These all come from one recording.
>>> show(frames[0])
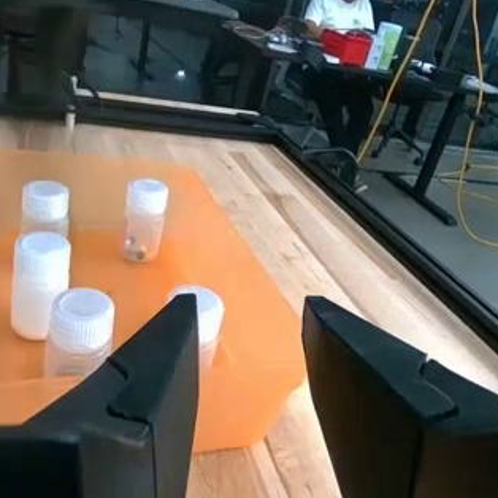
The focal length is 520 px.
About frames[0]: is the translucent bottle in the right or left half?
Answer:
Left.
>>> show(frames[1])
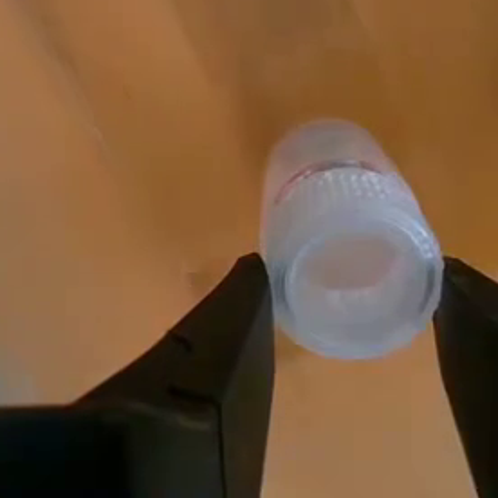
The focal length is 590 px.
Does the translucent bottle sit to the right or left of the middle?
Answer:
Right.
